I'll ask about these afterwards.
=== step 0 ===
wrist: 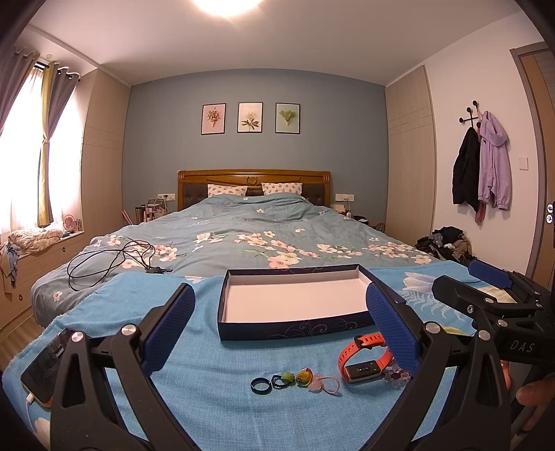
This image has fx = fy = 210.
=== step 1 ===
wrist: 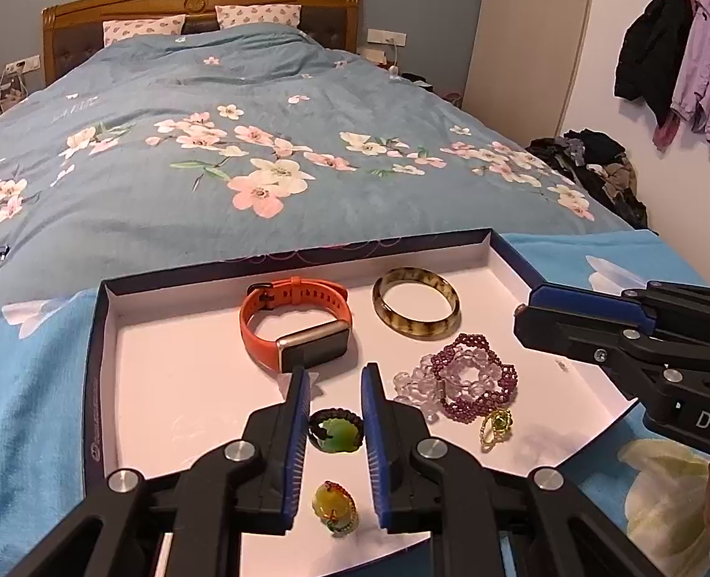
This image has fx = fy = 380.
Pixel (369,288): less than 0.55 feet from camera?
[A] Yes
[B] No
B

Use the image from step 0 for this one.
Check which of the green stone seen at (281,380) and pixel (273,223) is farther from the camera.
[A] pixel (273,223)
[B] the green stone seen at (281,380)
A

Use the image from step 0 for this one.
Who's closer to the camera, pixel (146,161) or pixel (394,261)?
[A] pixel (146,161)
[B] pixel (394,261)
B

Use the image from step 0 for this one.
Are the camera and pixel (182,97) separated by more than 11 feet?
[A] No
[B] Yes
A

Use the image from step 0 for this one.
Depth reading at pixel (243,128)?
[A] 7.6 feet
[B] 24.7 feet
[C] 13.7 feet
A

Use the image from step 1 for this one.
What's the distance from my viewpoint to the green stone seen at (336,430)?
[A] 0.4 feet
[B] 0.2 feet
A

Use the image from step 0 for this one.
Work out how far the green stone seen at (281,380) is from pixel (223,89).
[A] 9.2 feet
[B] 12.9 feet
A

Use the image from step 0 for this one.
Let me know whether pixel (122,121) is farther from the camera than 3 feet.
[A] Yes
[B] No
A

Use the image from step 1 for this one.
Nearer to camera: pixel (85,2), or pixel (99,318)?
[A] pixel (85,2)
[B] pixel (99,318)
B

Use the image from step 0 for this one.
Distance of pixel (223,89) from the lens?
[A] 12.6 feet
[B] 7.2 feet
B

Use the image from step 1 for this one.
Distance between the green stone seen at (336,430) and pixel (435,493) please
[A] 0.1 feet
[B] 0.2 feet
B

